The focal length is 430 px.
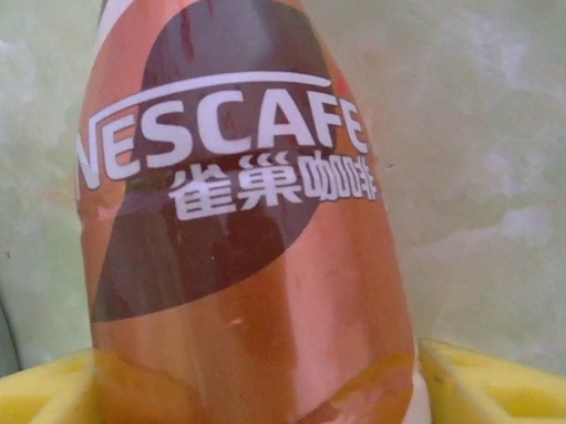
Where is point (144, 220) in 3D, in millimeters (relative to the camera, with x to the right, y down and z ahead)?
(-20, 1, 60)

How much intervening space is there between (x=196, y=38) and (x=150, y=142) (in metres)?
0.018

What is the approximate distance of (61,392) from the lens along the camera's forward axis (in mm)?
69

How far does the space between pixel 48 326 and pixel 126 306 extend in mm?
97

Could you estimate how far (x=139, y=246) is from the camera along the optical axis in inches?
2.38

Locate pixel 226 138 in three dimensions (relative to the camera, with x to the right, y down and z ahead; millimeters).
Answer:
(-8, -10, 59)

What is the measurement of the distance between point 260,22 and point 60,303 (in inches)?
4.52

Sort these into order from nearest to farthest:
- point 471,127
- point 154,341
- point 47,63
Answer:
point 154,341
point 471,127
point 47,63

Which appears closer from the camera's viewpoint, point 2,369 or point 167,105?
point 167,105

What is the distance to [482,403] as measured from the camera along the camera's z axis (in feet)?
0.216

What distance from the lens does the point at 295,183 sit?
2.29 inches

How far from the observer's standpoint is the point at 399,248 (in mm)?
107

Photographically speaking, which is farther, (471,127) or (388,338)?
(471,127)

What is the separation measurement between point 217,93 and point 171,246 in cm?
2.3

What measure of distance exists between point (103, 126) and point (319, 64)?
3.6 cm

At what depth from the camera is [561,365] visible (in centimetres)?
10.0

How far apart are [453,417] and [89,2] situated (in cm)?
14.1

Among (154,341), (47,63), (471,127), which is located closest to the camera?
(154,341)

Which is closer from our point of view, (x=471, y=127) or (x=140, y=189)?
(x=140, y=189)

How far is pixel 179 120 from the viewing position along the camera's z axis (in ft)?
0.197

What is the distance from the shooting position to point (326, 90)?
66 mm

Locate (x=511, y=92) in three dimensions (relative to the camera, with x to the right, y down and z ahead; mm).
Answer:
(51, -27, 98)

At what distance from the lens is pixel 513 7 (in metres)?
0.096
